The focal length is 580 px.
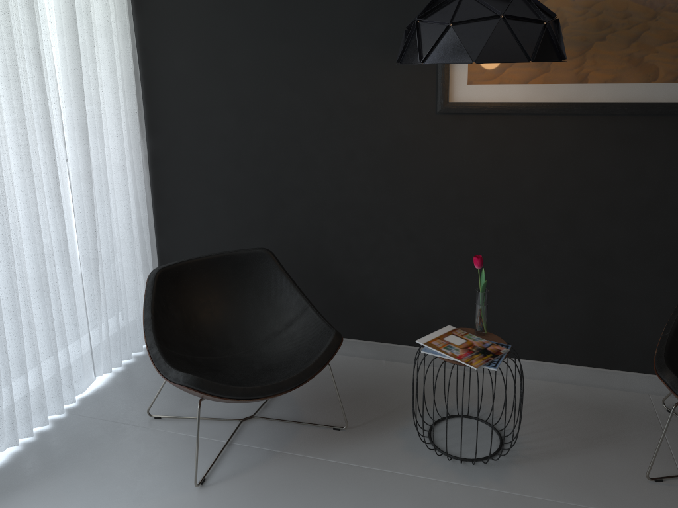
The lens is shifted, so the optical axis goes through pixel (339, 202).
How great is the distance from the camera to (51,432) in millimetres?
2598

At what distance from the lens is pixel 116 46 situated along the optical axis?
297cm

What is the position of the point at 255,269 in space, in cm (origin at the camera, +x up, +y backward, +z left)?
(-33, -287, 41)

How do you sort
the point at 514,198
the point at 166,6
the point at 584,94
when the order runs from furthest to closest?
the point at 166,6 → the point at 514,198 → the point at 584,94

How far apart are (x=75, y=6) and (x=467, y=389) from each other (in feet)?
8.41

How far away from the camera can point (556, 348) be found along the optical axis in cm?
289

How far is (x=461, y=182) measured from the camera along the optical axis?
2.83 meters

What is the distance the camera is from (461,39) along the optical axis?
73.5 inches

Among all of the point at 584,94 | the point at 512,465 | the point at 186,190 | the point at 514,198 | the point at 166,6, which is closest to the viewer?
the point at 512,465

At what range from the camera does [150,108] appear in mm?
3219

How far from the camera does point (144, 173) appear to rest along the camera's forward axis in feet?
10.7

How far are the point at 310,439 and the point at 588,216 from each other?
1604 mm

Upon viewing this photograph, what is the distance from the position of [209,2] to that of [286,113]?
2.24 ft

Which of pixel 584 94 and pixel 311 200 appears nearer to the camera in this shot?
pixel 584 94

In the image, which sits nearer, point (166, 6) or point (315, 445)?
point (315, 445)

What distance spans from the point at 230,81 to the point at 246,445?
1765mm

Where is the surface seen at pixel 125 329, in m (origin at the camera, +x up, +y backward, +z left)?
(-0.69, -3.16, 1.15)

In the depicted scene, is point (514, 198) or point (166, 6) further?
point (166, 6)

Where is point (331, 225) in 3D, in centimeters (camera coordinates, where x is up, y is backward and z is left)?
(-13, -308, 4)

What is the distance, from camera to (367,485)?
2.24m

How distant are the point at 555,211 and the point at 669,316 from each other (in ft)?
2.32

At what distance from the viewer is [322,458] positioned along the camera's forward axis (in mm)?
2395

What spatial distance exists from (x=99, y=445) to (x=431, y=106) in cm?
211
